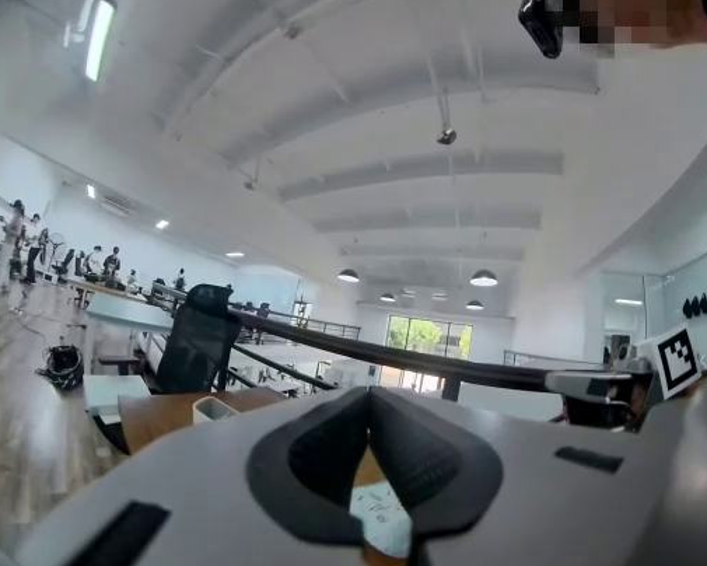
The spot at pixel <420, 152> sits 2.8m from the camera.
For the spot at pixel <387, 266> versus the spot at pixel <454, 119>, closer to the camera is the spot at pixel <454, 119>.
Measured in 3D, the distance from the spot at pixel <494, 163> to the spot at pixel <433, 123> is 1.2m.
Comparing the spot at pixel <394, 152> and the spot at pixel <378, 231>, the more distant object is the spot at pixel <378, 231>.
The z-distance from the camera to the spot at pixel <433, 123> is 2.3m.
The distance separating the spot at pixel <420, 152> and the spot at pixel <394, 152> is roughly 0.4m.
